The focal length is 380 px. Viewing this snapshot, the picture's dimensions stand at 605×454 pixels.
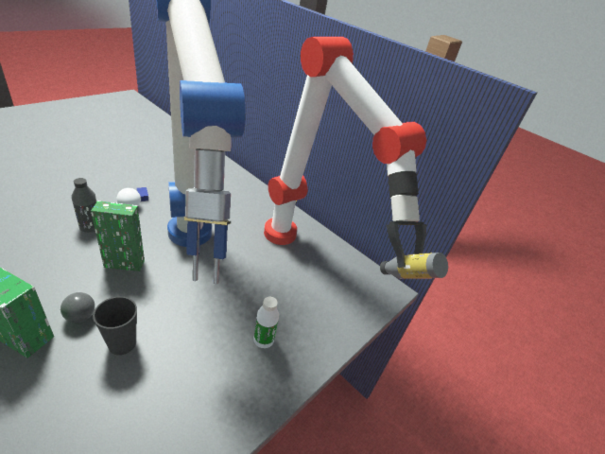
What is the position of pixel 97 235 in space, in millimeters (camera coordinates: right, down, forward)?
(-493, 22, 918)

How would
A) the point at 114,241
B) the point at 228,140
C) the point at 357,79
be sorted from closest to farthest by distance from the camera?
the point at 228,140 < the point at 357,79 < the point at 114,241

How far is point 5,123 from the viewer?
4.724 feet

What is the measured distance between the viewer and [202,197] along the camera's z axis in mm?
692

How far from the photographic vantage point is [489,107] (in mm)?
817

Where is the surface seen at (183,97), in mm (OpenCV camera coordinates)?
(-195, -213, 628)

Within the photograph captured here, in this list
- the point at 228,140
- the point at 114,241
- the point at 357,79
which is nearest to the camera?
the point at 228,140

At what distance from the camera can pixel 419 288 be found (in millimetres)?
1128

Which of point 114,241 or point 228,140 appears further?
point 114,241

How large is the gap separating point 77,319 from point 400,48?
95.1 cm

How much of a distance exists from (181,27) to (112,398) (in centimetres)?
72.5

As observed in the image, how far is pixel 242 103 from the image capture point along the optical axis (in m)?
0.661

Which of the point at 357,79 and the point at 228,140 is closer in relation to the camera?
the point at 228,140

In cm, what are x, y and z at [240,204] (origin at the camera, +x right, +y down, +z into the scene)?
(-20.9, -7.5, 129.1)

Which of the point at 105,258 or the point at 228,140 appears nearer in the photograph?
the point at 228,140

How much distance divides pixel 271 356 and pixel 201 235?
1.344ft

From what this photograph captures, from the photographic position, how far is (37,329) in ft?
2.518

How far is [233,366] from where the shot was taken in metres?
0.834

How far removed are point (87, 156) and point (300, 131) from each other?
874mm

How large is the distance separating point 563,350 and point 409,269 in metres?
1.631

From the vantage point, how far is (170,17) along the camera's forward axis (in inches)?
29.83

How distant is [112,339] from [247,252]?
1.454 ft

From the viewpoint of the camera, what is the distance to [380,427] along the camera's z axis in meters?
1.437
